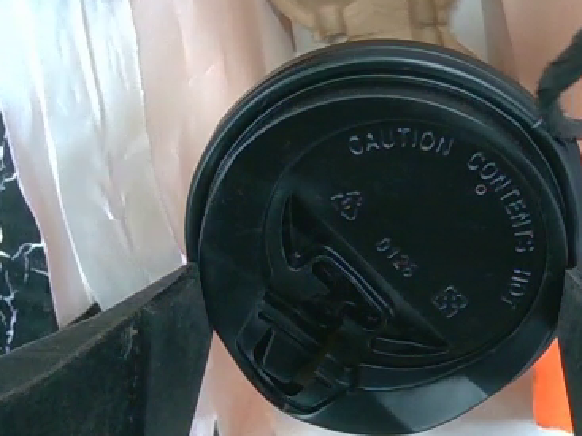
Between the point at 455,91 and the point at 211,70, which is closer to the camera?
the point at 455,91

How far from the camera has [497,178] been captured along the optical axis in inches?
5.17

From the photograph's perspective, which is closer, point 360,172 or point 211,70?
point 360,172

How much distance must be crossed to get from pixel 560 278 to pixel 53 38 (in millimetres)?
170

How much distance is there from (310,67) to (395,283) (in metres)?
0.05

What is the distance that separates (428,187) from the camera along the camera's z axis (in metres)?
0.14

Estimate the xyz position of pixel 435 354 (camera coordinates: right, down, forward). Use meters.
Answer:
(0.032, 0.030, 0.150)

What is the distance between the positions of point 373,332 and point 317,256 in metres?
0.02

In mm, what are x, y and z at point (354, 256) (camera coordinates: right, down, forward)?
(14, 8, 146)

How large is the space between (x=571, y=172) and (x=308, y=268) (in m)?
0.06

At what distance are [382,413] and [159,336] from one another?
2.31 inches

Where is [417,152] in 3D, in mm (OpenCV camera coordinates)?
(25, -13, 133)

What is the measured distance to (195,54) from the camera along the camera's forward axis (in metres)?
0.22

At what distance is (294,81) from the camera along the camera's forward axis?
0.14 metres

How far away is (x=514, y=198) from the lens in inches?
5.20

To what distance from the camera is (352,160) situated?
0.449ft

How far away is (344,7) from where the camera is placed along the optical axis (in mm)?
217

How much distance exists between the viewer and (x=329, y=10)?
0.714 ft

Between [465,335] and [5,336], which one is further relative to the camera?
[5,336]

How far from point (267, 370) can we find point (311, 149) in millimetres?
51

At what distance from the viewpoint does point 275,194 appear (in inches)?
5.63

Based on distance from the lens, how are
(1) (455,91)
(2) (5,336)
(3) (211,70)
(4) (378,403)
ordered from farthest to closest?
(2) (5,336)
(3) (211,70)
(4) (378,403)
(1) (455,91)

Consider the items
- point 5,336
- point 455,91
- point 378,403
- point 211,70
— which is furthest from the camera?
point 5,336
